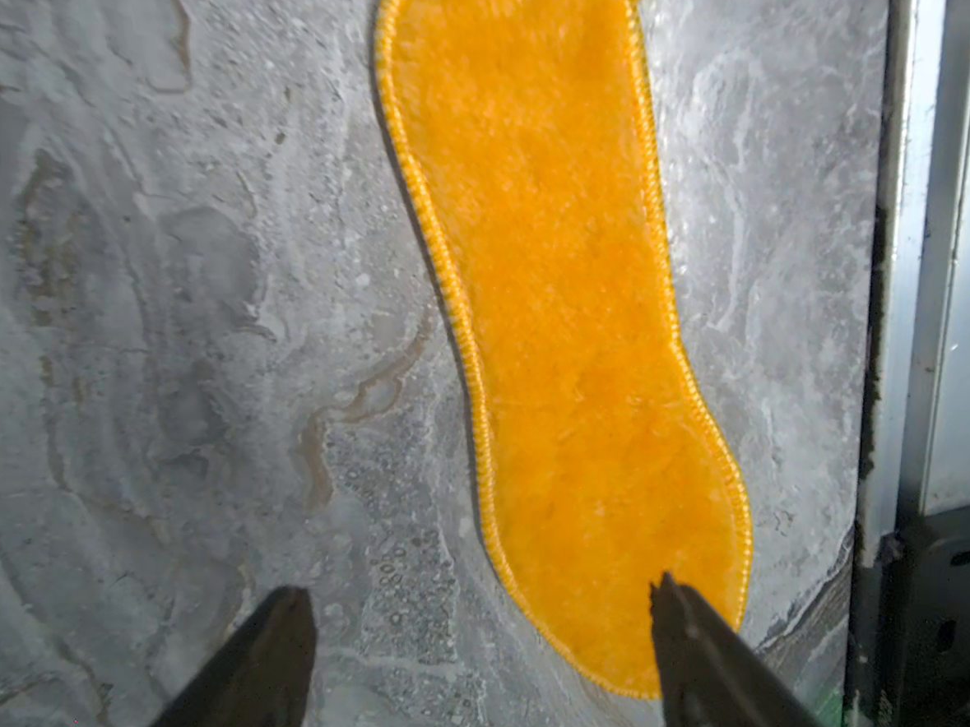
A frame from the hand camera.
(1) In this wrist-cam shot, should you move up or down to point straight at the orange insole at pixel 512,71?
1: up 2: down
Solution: 1
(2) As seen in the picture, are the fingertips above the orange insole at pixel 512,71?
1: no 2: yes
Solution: 1
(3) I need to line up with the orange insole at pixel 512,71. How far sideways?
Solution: Right 0.5 centimetres
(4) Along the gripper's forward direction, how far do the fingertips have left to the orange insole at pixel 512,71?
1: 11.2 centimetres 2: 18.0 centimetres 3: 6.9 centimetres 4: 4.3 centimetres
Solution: 3
